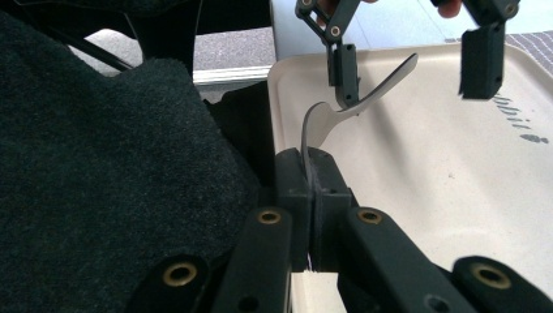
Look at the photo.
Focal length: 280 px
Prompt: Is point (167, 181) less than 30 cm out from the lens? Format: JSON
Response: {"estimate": true}

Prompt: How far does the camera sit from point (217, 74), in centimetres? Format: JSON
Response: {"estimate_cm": 152.2}

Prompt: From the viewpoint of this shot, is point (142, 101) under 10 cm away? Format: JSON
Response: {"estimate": false}

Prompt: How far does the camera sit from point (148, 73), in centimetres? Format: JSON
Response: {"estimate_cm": 24.4}

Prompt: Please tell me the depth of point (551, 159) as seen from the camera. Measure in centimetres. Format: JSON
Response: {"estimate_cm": 22.3}

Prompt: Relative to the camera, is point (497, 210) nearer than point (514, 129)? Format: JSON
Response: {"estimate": true}

